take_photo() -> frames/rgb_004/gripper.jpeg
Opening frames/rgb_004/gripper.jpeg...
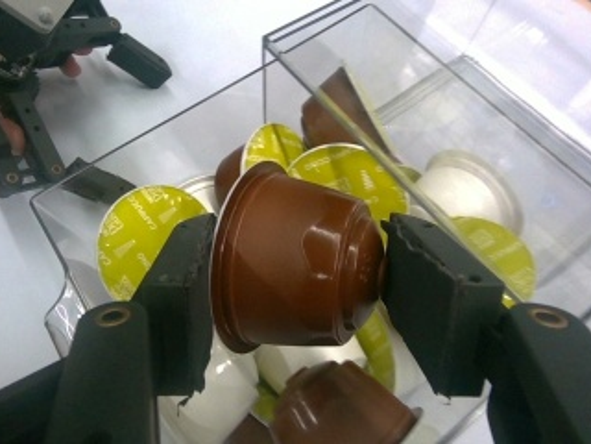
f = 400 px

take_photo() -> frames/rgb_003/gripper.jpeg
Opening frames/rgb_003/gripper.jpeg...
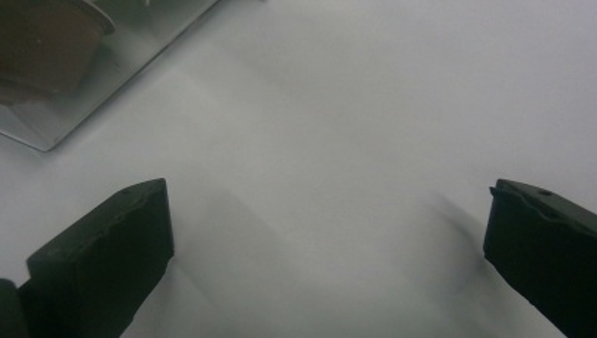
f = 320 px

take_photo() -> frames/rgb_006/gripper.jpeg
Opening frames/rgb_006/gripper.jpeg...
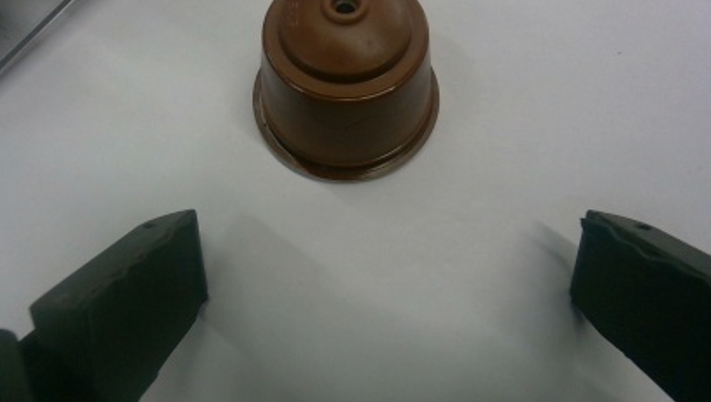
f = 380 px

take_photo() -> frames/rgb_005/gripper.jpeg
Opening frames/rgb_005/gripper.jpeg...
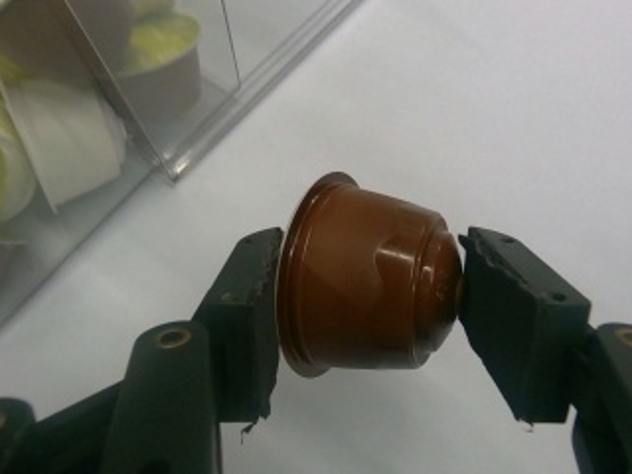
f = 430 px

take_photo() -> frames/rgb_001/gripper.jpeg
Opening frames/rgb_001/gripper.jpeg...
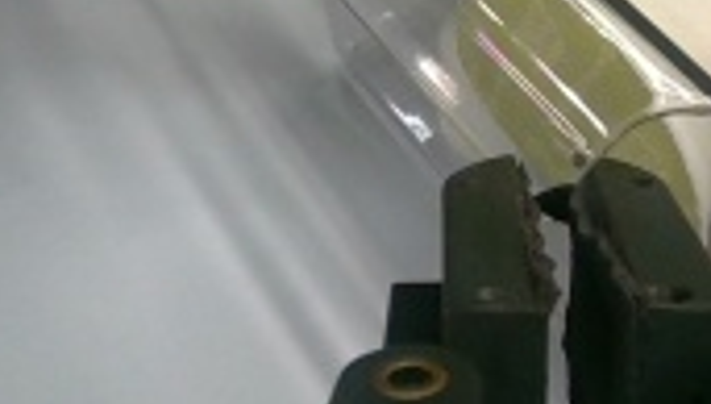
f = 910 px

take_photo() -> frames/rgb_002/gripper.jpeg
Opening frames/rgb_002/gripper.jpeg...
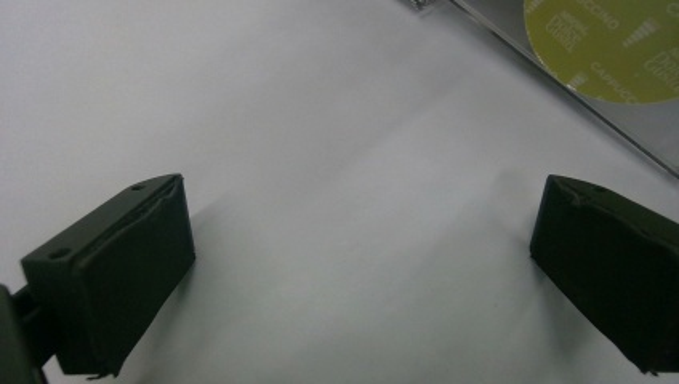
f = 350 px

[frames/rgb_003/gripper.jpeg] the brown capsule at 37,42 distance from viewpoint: 3.6 inches.
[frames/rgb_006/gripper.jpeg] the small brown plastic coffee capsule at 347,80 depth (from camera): 3.1 inches.
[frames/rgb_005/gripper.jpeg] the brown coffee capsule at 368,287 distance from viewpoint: 3.4 inches.
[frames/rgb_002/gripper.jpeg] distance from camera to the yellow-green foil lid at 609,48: 3.7 inches.
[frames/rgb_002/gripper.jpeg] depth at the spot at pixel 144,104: 4.6 inches.
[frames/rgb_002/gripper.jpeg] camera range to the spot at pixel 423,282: 3.7 inches.
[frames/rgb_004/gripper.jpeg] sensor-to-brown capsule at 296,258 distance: 3.4 inches.
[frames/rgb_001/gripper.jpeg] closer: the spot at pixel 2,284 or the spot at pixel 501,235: The spot at pixel 501,235.
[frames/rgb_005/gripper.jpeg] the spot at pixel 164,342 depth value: 2.7 inches.
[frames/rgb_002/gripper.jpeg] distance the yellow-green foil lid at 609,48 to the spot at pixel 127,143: 5.7 inches.
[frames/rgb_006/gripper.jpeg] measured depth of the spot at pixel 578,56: 4.6 inches.
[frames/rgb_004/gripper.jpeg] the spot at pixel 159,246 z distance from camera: 6.0 inches.
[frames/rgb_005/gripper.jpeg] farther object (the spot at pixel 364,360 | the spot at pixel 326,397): The spot at pixel 326,397.
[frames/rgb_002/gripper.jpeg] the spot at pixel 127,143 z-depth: 4.3 inches.
